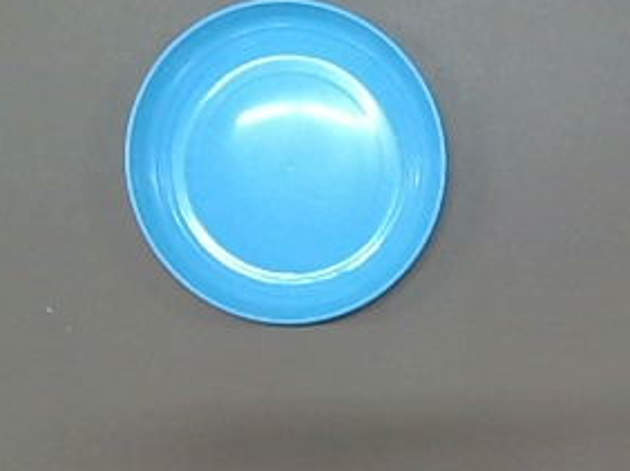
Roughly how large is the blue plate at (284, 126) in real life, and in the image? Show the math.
Physical size: about 19.7 cm
Edges: (285, 1), (285, 322)
Size in the image = 322 - 1 = 321 px
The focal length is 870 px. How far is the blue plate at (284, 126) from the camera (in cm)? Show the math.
Depth = focal length * physical size / size in the image = 870 * 19.7 / 321 = 53.4 cm
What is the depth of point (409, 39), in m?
0.544
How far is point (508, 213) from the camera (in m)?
0.560
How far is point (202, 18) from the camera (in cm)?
54.2
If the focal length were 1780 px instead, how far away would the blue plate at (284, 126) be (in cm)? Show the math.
Depth = focal length * physical size / size in the image = 1780 * 19.7 / 321 = 109.2 cm
